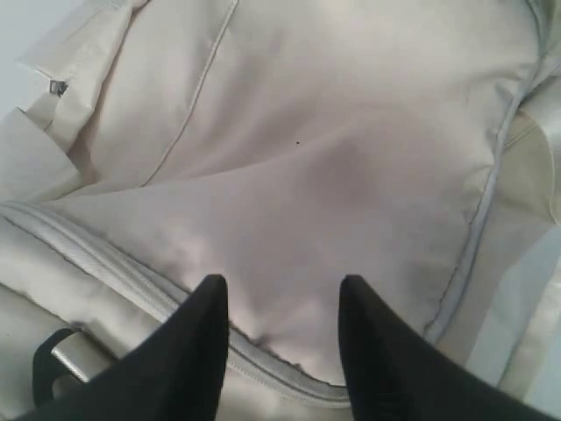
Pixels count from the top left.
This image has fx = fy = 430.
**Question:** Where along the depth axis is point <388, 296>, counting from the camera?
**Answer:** 24.4 cm

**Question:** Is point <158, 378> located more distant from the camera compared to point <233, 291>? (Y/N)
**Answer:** N

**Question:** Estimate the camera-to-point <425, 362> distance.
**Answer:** 7.6 cm

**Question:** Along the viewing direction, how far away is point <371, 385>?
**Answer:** 8.7 cm

